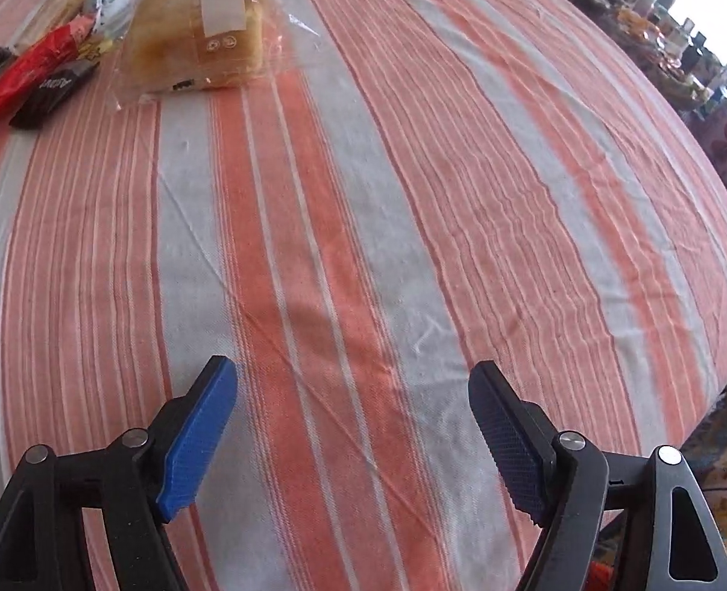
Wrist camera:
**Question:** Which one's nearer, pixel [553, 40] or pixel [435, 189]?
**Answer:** pixel [435, 189]

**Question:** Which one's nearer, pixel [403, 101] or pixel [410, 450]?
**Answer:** pixel [410, 450]

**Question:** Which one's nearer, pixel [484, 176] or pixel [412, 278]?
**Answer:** pixel [412, 278]

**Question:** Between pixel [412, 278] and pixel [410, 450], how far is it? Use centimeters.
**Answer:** 6.5

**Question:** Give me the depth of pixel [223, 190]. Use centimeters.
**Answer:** 14.4

